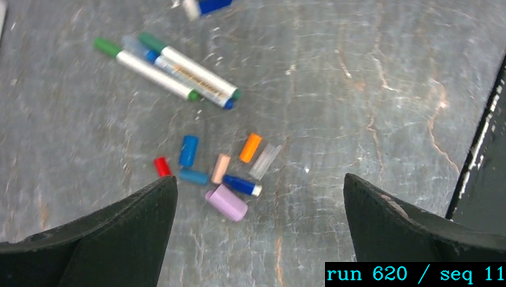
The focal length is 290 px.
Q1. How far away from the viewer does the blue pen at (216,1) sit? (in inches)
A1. The range from the camera to the blue pen at (216,1) is 7.8 inches.

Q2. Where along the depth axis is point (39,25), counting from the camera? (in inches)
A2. Seen from the camera, point (39,25) lies at a depth of 12.5 inches.

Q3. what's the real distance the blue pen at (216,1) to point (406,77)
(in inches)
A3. The vector from the blue pen at (216,1) to point (406,77) has a length of 8.5 inches.

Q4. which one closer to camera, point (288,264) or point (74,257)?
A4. In this photo, of point (288,264) and point (74,257), the one closer to the camera is point (74,257).

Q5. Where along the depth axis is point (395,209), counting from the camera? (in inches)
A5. In camera coordinates, point (395,209) has a depth of 3.7 inches.

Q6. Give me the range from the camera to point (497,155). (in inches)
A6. Point (497,155) sits 11.7 inches from the camera.

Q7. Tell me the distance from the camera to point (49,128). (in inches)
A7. From the lens, point (49,128) is about 12.7 inches away.

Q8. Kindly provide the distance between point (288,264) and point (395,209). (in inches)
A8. From point (288,264) to point (395,209) it is 9.7 inches.

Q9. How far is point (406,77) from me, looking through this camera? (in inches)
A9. By my estimate, point (406,77) is 11.7 inches from the camera.

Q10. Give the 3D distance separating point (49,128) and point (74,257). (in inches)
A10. The actual distance between point (49,128) and point (74,257) is close to 12.4 inches.

